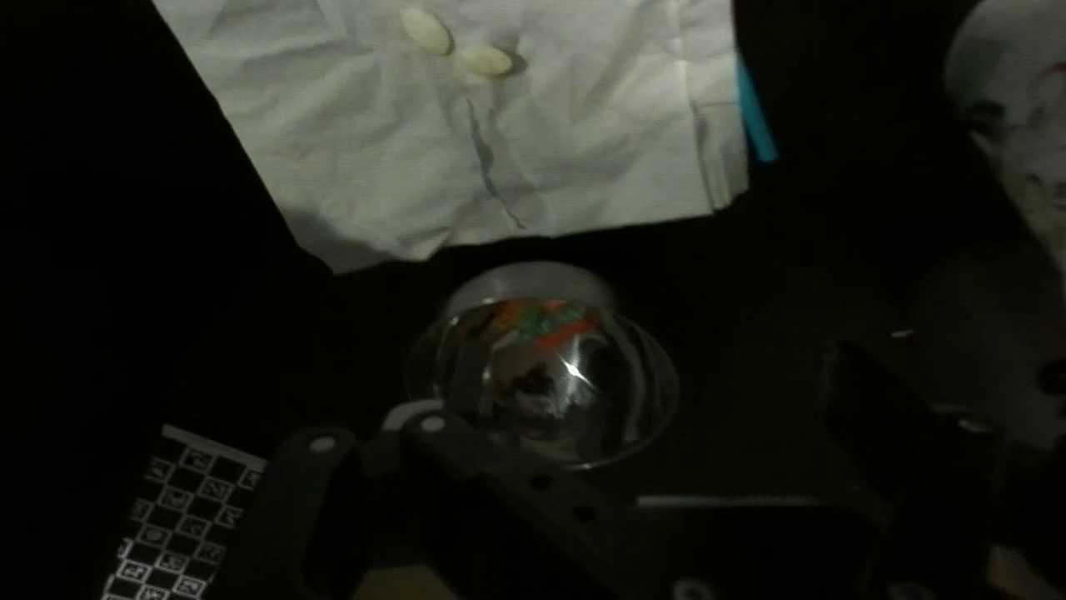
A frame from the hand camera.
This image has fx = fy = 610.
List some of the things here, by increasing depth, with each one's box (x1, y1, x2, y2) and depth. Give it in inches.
white oval pill: [400, 8, 452, 56], 8.8 in
white oval pill: [461, 46, 514, 77], 9.0 in
blue plastic stick: [737, 56, 779, 162], 9.4 in
white paper napkin: [156, 0, 747, 271], 10.1 in
shiny metal bowl: [406, 298, 680, 469], 12.1 in
black white checkered board: [102, 426, 266, 600], 16.5 in

